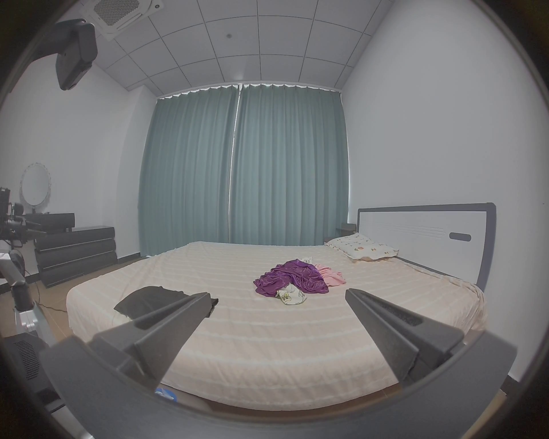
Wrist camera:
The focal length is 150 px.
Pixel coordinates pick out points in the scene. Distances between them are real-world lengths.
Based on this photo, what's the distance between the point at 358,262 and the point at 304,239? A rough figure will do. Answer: Around 1.0 m
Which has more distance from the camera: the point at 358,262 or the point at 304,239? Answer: The point at 304,239
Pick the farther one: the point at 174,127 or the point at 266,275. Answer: The point at 174,127
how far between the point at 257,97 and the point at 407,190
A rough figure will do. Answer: Around 2.4 m
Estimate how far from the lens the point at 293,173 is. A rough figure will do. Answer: Around 2.0 m
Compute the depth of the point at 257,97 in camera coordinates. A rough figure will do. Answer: Around 1.9 m
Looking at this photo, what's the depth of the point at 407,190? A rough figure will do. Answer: Around 1.0 m
